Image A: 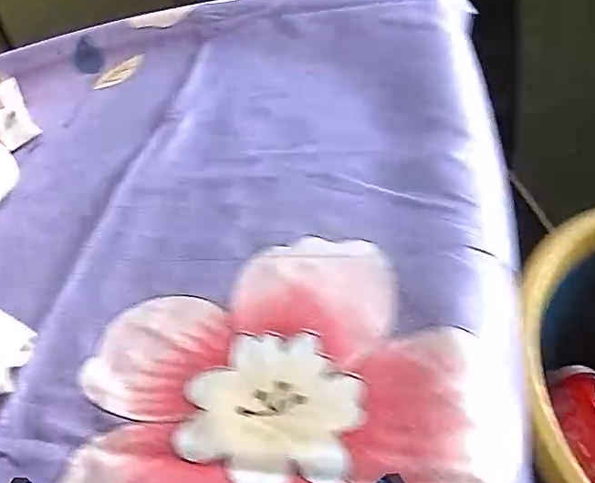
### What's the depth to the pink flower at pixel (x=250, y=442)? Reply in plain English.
Depth: 17.2cm.

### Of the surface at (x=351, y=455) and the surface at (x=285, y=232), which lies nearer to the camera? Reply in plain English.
That's the surface at (x=351, y=455).

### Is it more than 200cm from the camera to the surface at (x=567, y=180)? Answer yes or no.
no

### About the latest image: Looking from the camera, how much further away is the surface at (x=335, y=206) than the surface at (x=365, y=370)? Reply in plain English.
Roughly 6.7cm farther from the camera.

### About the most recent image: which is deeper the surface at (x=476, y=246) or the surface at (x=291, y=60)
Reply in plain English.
The surface at (x=291, y=60) is further away.

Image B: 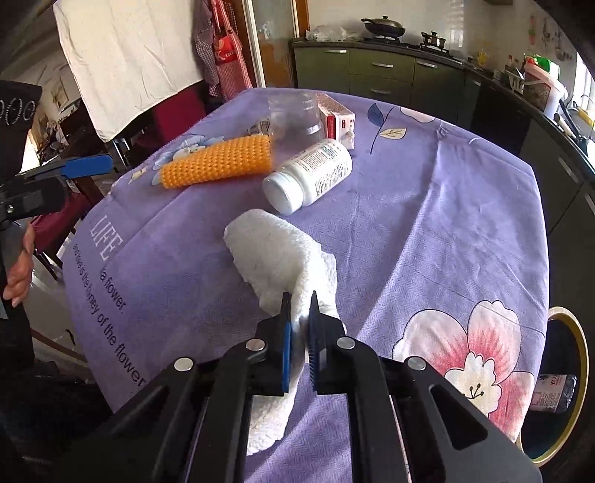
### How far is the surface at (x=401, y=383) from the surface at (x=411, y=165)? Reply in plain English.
About 25.1cm, straight-line.

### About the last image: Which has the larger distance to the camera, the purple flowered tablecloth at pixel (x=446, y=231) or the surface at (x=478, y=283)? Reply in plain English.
The purple flowered tablecloth at pixel (x=446, y=231), by depth.

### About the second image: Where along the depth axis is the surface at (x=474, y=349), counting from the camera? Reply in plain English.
11.7cm or so.

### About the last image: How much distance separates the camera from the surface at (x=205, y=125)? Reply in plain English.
Around 38.6cm.

